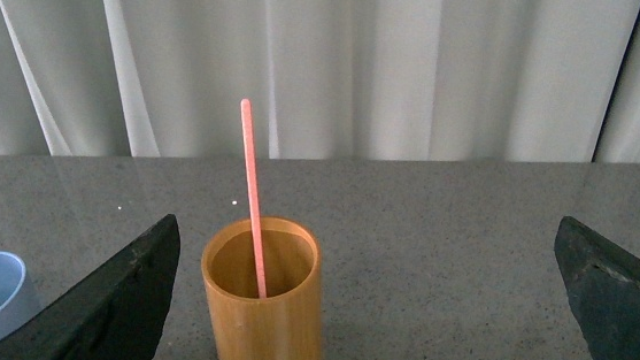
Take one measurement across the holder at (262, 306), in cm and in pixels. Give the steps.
Physical size ≈ 7.5 cm
Edge pixels: (209, 307), (320, 305)
Size in pixels = √((320 - 209)² + (307 - 305)²) = 111 px
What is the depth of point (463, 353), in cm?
38.5
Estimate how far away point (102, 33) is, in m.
0.607
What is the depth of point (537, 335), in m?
0.399
